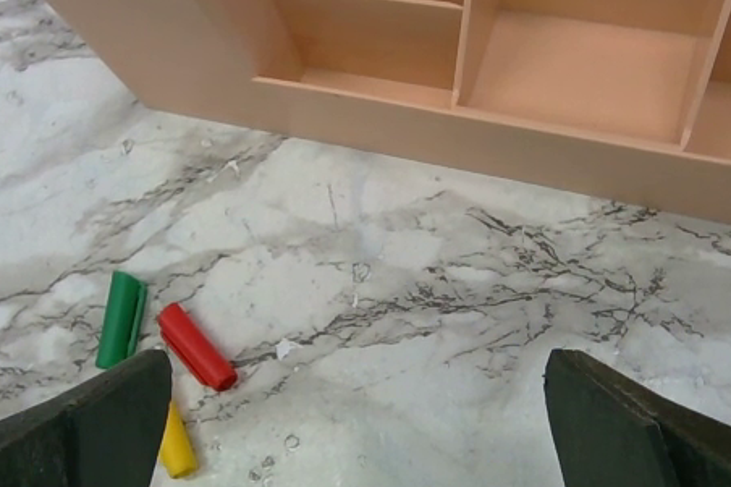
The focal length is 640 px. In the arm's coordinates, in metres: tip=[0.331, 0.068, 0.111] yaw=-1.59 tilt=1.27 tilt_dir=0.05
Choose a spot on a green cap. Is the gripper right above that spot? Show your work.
Green cap: at (126, 301)
Where the gripper would land: (417, 427)
Error right in the image ≈ -0.120 m
Error up in the image ≈ 0.055 m
Image right, in the arm's axes = (cos(yaw), sin(yaw)) = (cos(-1.59), sin(-1.59)) = (-0.019, -1.000)
Image up, in the arm's axes = (-sin(yaw), cos(yaw)) = (1.000, -0.019)
Move = error right × image right + error up × image up = -0.120 × (-0.019, -1.000) + 0.055 × (1.000, -0.019) = (0.057, 0.119) m
Target = tip + move = (0.331, 0.068) + (0.057, 0.119) = (0.388, 0.187) m
Length of the move = √(0.057² + 0.119²) = 0.132 m
Lined up (within 0.02 m)? 0.132 ≥ 0.02, so no
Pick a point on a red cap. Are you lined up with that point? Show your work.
Red cap: at (183, 337)
Where the gripper would land: (417, 427)
Error right in the image ≈ -0.092 m
Error up in the image ≈ 0.037 m
Image right, in the arm's axes = (cos(yaw), sin(yaw)) = (cos(-1.59), sin(-1.59)) = (-0.019, -1.000)
Image up, in the arm's axes = (-sin(yaw), cos(yaw)) = (1.000, -0.019)
Move = error right × image right + error up × image up = -0.092 × (-0.019, -1.000) + 0.037 × (1.000, -0.019) = (0.039, 0.091) m
Target = tip + move = (0.331, 0.068) + (0.039, 0.091) = (0.370, 0.159) m
Length of the move = √(0.039² + 0.091²) = 0.099 m
Lined up (within 0.02 m)? 0.099 ≥ 0.02, so no
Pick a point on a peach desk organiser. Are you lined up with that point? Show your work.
Peach desk organiser: at (565, 34)
Where the gripper would land: (417, 427)
Error right in the image ≈ 0.067 m
Error up in the image ≈ 0.143 m
Image right, in the arm's axes = (cos(yaw), sin(yaw)) = (cos(-1.59), sin(-1.59)) = (-0.019, -1.000)
Image up, in the arm's axes = (-sin(yaw), cos(yaw)) = (1.000, -0.019)
Move = error right × image right + error up × image up = 0.067 × (-0.019, -1.000) + 0.143 × (1.000, -0.019) = (0.142, -0.070) m
Target = tip + move = (0.331, 0.068) + (0.142, -0.070) = (0.473, -0.002) m
Length of the move = √(0.142² + (-0.070)²) = 0.158 m
Lined up (within 0.02 m)? 0.158 ≥ 0.02, so no
